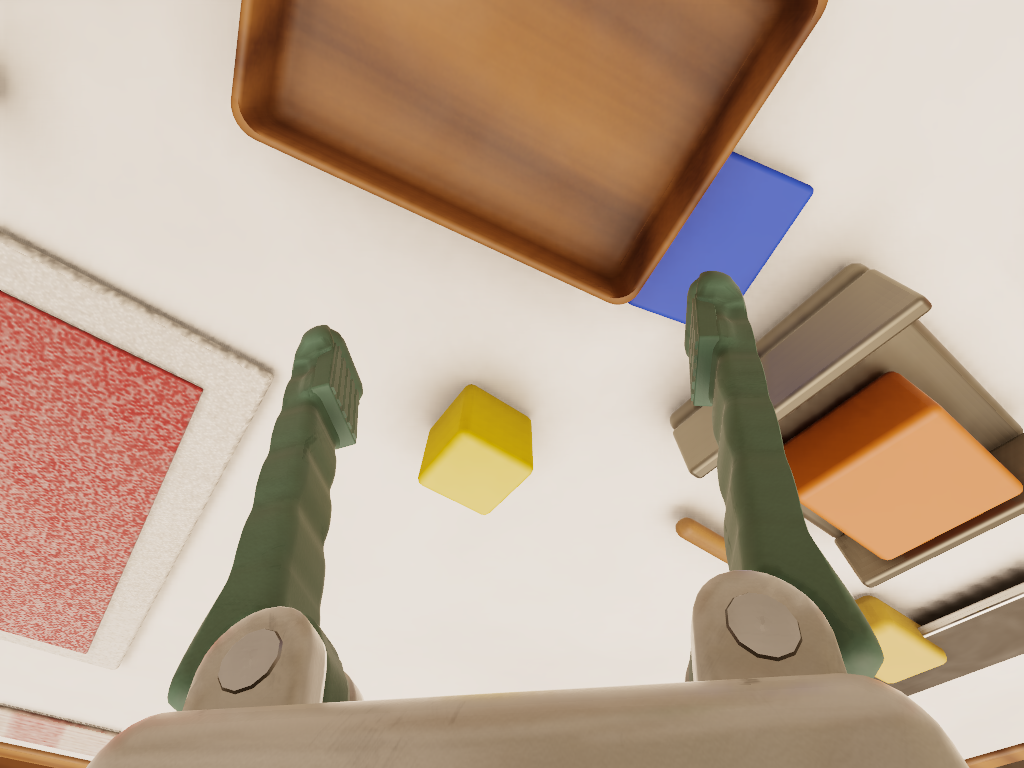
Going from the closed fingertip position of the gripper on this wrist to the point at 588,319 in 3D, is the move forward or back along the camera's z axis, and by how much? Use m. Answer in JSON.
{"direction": "forward", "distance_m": 0.082}

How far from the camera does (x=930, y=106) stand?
200 mm

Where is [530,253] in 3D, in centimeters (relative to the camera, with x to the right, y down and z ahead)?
(0.8, -5.9, 20.8)

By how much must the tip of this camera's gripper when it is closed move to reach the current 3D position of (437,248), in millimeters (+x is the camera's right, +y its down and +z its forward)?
(-39, -51, 61)

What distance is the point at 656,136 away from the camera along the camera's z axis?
7.95 inches

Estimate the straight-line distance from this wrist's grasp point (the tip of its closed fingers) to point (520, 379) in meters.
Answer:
0.106

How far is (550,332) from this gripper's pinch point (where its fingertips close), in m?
0.090

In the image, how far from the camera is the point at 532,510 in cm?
34.6

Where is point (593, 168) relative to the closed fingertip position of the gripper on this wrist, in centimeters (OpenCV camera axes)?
(3.6, -8.0, 3.3)

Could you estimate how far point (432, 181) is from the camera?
0.698 feet

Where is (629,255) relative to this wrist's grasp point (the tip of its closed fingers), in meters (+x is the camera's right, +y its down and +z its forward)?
(0.057, -0.045, 0.052)

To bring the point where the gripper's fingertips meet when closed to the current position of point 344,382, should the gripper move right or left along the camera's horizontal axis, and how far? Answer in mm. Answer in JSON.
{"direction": "left", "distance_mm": 60}

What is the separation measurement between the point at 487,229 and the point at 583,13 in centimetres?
8.8

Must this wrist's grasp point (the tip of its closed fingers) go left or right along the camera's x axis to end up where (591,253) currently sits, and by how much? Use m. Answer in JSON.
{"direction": "right", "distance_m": 0.039}

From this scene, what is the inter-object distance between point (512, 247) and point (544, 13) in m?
0.088

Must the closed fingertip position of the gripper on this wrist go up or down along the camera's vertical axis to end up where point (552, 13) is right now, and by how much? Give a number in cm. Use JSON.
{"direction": "up", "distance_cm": 12.5}

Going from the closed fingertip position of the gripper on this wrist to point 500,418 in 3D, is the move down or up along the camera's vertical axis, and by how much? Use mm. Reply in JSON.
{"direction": "down", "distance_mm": 38}

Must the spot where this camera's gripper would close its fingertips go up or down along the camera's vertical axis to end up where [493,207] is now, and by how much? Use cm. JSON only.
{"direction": "up", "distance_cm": 6.6}

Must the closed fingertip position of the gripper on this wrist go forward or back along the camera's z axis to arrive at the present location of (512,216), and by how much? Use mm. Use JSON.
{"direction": "forward", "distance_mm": 46}

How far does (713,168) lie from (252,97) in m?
0.181
